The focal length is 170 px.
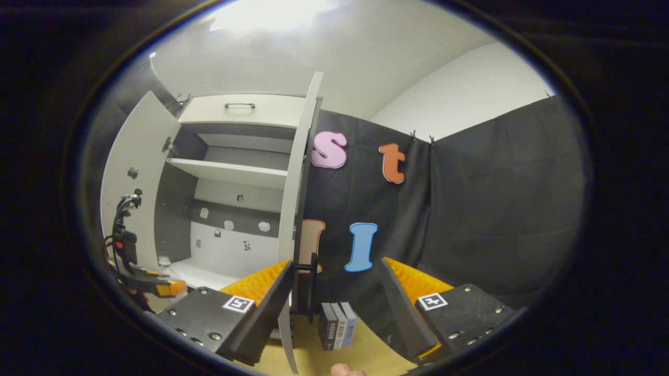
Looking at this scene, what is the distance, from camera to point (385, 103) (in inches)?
66.47

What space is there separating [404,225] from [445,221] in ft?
0.842

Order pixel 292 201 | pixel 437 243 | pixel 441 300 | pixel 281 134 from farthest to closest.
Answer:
1. pixel 437 243
2. pixel 281 134
3. pixel 292 201
4. pixel 441 300

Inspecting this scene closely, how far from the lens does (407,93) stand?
4.409 ft

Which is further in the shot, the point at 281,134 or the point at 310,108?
the point at 281,134

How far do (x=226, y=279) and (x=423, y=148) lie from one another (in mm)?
1468

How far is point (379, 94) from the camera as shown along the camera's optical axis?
1537 mm

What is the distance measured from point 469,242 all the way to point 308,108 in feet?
3.066

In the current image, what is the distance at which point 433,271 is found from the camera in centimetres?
77.9

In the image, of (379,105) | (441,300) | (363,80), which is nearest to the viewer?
(441,300)

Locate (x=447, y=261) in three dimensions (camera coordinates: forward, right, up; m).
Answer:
(0.710, 0.627, -0.445)

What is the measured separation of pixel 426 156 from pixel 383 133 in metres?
0.348

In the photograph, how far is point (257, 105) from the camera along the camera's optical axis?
448 millimetres

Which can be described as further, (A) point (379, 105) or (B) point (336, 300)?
(A) point (379, 105)

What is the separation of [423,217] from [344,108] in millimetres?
1724

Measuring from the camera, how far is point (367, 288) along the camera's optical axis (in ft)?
2.776

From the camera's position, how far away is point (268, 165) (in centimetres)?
70.5

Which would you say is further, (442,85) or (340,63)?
(340,63)

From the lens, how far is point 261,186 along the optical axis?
2.236ft

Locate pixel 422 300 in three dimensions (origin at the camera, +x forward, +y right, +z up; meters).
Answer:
(0.064, 0.047, -0.067)

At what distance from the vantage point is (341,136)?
0.896 m

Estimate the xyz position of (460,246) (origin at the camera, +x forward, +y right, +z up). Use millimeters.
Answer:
(668, 665, -329)

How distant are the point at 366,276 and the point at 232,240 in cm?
75.4
